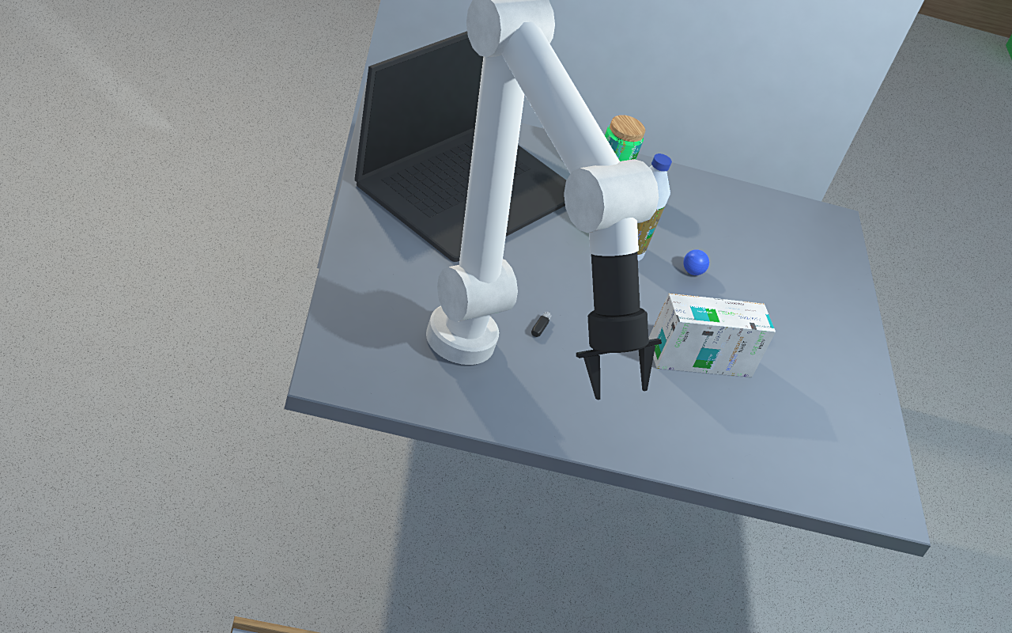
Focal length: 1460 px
What is the distance between the camera and the plug at <541, 324>? A rough figure will do.
2.2 meters
how far is it the laptop at <437, 145> to the plug at <541, 324>
A rough figure will do.
0.5 meters
What's the distance from my viewpoint to the box at <711, 335>? A rough figure will do.
2.2 meters
Tell me how much more distant point <337, 145> is than the ball at <696, 262>. A rough figure will do.
1.1 meters
Which lies at a shorter distance from the camera: point <444, 94> or point <448, 269>?
point <448, 269>
distance from camera to the laptop at <437, 145>? A rough figure will do.
2.5 meters
Looking at this photo, what's the depth of point <453, 104>? A rough figure will do.
2.5 meters
